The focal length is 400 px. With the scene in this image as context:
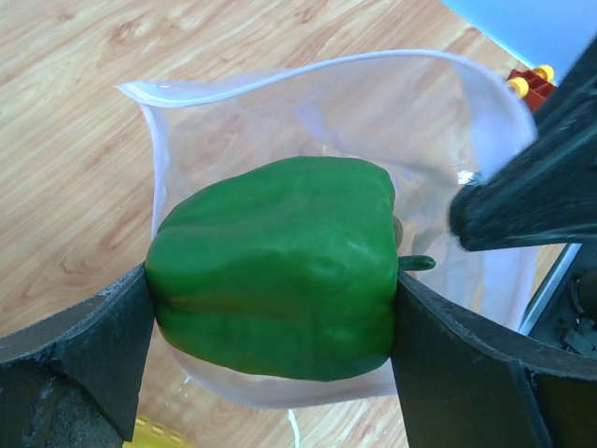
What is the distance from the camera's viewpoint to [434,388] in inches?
4.11

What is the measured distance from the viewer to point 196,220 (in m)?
0.133

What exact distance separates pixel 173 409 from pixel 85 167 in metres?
0.258

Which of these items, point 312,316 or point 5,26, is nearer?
point 312,316

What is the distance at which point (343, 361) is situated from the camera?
127 mm

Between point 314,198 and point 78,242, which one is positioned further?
point 78,242

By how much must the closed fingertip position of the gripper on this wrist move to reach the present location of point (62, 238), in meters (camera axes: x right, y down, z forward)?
(-0.223, -0.005, 0.233)

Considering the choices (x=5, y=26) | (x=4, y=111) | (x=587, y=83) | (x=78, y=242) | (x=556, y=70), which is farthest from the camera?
(x=556, y=70)

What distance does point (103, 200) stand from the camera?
0.402m

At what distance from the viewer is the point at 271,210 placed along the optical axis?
0.421 ft

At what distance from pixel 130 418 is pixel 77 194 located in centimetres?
34.8

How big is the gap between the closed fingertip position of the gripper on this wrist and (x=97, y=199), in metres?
0.323

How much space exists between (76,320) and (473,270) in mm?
123

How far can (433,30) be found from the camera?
559mm

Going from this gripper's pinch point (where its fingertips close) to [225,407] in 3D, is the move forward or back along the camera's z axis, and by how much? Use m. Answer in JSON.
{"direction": "forward", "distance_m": 0.210}

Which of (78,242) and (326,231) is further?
(78,242)

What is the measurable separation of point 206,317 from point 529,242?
97 millimetres

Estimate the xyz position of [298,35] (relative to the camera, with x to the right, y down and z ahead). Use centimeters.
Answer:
(0.0, -24.2, 51.8)

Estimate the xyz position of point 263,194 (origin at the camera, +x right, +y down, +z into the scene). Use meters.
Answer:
(-0.012, -0.010, 0.136)

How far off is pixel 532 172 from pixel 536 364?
54 millimetres

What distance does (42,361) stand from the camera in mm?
69

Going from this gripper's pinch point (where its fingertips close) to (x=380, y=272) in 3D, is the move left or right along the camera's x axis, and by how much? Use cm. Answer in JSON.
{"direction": "right", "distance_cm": 3.3}

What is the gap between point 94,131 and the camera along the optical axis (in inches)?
16.75

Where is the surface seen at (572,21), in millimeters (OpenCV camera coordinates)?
(368, -273, 560)

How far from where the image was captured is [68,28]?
18.27 inches

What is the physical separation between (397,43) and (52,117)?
43.3 centimetres

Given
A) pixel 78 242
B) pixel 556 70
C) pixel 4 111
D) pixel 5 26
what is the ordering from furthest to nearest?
pixel 556 70
pixel 5 26
pixel 4 111
pixel 78 242
